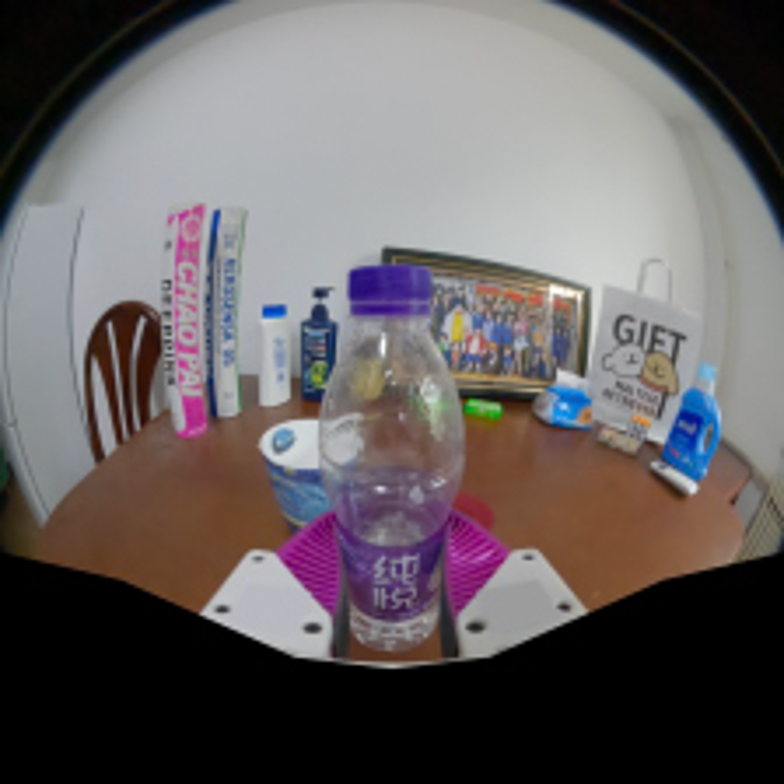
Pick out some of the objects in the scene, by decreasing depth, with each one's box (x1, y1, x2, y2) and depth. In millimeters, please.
- framed group photo: [382, 248, 592, 399]; 735 mm
- green cylindrical object: [466, 399, 504, 420]; 642 mm
- blue wipes package: [532, 385, 592, 430]; 611 mm
- dark blue pump bottle: [301, 287, 336, 402]; 589 mm
- white bottle: [259, 304, 290, 406]; 553 mm

